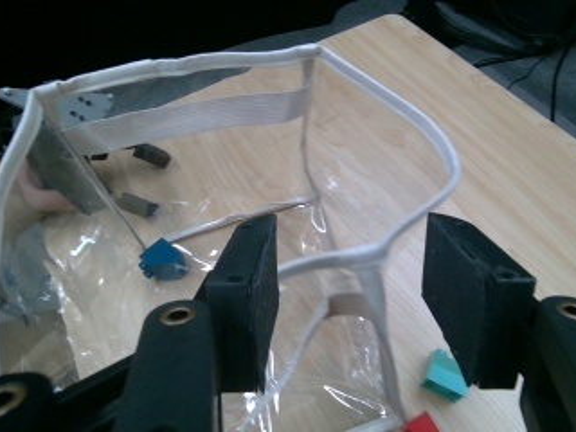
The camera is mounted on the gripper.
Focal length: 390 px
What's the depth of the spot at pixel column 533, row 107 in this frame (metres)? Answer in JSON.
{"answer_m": 1.352}
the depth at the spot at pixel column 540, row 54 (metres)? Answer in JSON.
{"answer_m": 1.482}
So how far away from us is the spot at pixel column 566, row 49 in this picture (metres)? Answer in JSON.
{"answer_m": 1.484}
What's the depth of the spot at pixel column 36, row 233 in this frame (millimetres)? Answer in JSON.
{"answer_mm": 455}
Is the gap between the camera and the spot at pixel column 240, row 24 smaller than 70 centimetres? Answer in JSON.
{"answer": false}
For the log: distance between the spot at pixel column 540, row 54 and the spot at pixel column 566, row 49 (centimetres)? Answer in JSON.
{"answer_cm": 11.2}
